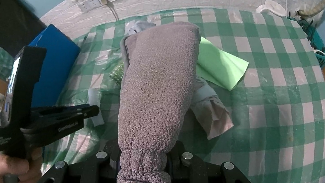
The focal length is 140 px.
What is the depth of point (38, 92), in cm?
22.9
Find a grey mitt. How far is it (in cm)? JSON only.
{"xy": [157, 92], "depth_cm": 10.2}
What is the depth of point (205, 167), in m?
0.066
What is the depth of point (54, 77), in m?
0.267
